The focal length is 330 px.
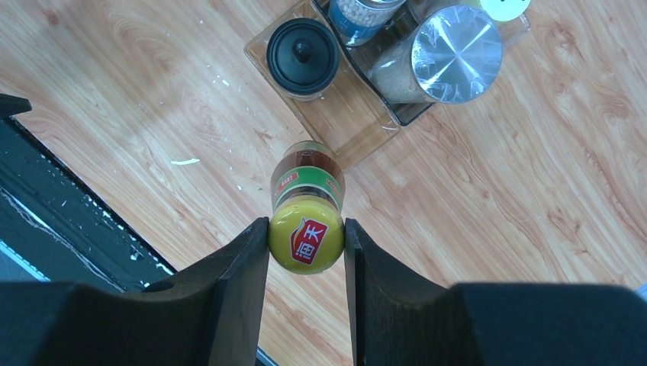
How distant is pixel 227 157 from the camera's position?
15.71 inches

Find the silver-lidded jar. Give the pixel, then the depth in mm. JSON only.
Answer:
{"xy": [456, 53], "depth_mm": 234}

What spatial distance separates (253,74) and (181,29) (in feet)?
0.303

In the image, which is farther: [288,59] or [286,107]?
[286,107]

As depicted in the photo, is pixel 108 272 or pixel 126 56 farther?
pixel 108 272

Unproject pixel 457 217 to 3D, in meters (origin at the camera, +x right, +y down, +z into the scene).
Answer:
(0.180, 0.048, 0.430)

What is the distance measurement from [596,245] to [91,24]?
2.273ft

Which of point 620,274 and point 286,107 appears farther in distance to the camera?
point 620,274

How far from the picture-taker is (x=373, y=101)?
392 mm

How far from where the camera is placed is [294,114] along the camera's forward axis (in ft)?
1.290

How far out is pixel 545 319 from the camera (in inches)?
1.24

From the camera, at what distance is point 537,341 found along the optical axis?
3.0 centimetres

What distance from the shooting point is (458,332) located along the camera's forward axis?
3.4cm

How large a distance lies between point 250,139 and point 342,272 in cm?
21.1

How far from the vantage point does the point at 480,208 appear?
1.407 feet

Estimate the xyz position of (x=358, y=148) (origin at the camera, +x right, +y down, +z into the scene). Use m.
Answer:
(0.048, -0.040, 0.404)

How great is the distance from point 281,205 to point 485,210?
0.371 metres

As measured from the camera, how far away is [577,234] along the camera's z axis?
1.455 feet
